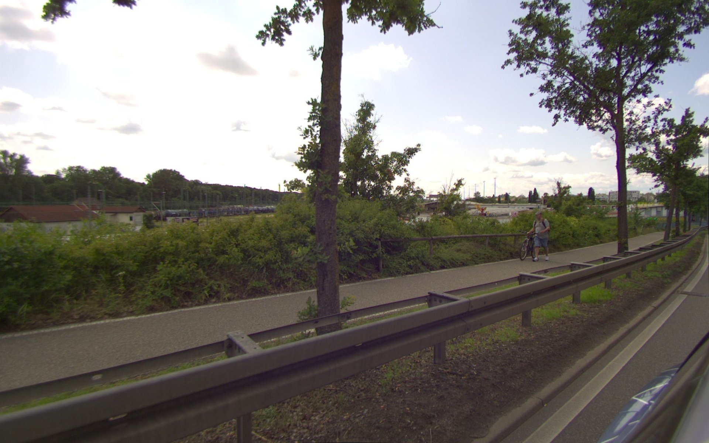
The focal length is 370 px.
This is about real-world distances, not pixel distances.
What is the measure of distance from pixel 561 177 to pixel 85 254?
1233 inches

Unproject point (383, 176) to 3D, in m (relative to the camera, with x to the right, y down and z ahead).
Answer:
(1.17, -1.36, 12.60)

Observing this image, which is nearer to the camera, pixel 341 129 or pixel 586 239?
pixel 341 129

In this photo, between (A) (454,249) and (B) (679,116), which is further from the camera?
(B) (679,116)

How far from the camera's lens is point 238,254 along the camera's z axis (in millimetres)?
6056

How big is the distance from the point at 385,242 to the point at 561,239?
439 inches

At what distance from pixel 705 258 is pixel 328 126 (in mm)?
18157

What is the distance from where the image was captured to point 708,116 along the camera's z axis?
18149 mm

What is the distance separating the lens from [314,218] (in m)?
7.81

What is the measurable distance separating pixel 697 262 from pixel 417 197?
10243 mm

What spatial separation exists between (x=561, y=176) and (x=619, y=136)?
63.5 feet

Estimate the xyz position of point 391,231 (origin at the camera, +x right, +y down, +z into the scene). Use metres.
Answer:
(0.98, 0.33, 8.58)

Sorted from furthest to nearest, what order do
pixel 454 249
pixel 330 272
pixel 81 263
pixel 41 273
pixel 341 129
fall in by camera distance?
pixel 454 249
pixel 330 272
pixel 81 263
pixel 41 273
pixel 341 129

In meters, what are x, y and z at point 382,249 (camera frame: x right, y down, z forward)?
(0.74, 0.71, 8.32)

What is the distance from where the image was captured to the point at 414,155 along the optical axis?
12414mm

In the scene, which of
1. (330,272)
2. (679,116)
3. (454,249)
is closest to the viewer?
(330,272)

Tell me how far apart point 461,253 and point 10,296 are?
9.49 meters

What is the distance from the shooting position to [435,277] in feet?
27.6

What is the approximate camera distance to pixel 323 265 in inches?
290

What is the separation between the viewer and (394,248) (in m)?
9.33

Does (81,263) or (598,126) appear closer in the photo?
(81,263)

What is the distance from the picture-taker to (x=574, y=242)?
57.0 ft

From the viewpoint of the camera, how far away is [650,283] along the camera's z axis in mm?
7839
